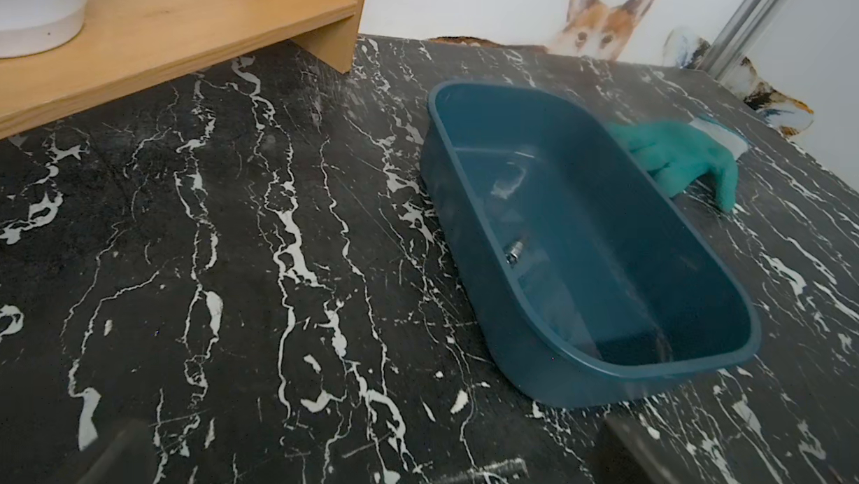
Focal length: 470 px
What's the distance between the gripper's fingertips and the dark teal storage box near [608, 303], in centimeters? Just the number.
30.0
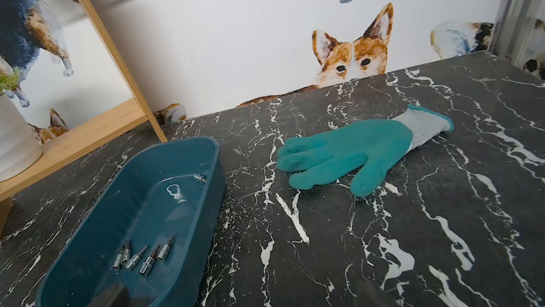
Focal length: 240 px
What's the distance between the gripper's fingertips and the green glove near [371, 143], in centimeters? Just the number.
28.9
